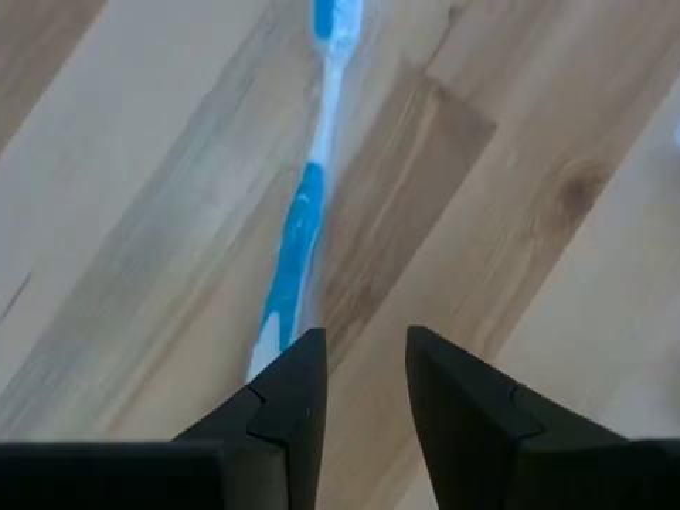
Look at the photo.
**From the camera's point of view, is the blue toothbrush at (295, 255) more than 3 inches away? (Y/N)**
Y

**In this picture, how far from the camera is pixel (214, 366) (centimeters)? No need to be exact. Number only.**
15

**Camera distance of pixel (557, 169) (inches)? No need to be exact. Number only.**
6

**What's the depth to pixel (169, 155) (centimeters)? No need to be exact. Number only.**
15

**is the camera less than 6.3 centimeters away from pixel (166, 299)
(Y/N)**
N

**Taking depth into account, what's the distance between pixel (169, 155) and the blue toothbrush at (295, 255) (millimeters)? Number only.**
53

